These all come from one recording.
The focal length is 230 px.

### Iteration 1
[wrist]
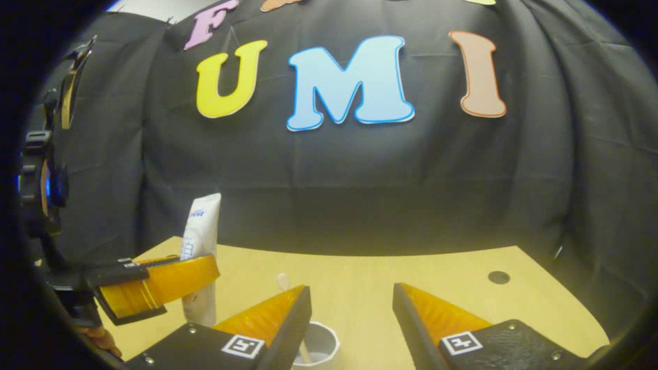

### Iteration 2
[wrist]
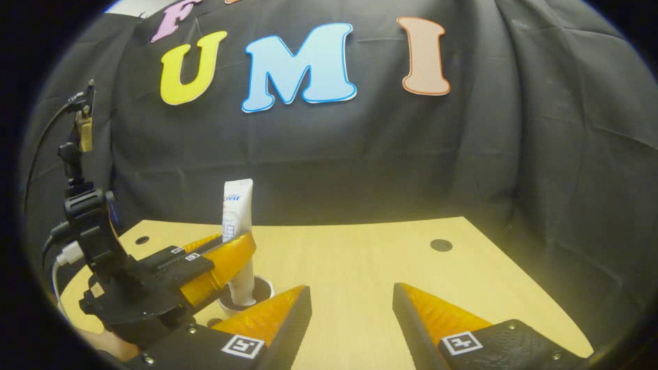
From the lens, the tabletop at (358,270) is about 39.0cm away.
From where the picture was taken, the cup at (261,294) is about 25.7cm away.
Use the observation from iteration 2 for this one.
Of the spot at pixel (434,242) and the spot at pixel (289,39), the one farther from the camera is the spot at pixel (289,39).
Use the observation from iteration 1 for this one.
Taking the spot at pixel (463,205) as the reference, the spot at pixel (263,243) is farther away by 18.0cm.
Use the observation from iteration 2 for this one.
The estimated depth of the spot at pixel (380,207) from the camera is 65.3cm.
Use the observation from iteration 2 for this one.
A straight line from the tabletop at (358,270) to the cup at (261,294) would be 20.0cm long.
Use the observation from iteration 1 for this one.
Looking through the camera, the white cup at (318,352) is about 21.1cm away.
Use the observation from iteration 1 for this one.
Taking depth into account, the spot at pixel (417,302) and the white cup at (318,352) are 21.5cm apart.
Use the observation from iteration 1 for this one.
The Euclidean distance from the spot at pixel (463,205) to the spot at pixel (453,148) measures 17.7cm.
